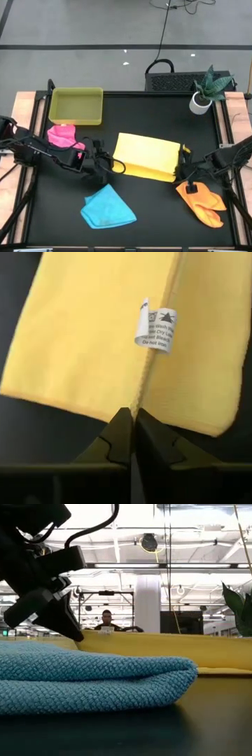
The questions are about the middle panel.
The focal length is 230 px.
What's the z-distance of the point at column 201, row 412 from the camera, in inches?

About 5.4in.

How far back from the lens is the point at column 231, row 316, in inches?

About 5.9in.

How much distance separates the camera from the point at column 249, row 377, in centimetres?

About 14.2cm.

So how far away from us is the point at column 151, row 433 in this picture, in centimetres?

About 7.8cm.

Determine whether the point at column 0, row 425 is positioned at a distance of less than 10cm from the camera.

No.

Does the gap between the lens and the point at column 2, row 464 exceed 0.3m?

No.

